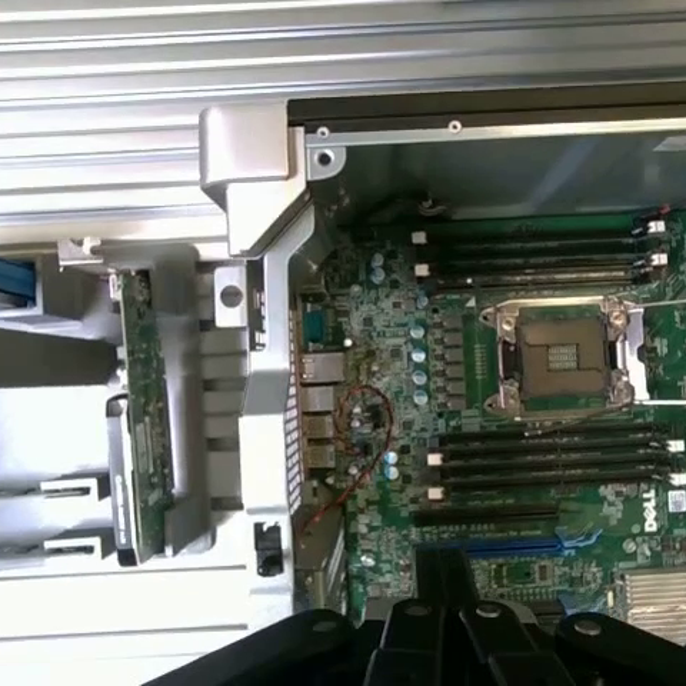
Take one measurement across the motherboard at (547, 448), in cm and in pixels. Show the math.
Real size ≈ 25.6 cm
Edges: (540, 217), (553, 622)
Size in the image = sqrt((553 - 540)^2 + (622 - 217)^2) = 405 px
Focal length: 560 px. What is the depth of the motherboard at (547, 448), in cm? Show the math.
Depth = focal length * real size / size in the image = 560 * 25.6 / 405 = 35.4 cm
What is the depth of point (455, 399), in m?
0.357
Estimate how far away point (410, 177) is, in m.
0.274
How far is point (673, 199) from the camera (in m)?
0.344
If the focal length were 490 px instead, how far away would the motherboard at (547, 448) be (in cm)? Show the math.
Depth = focal length * real size / size in the image = 490 * 25.6 / 405 = 31.0 cm
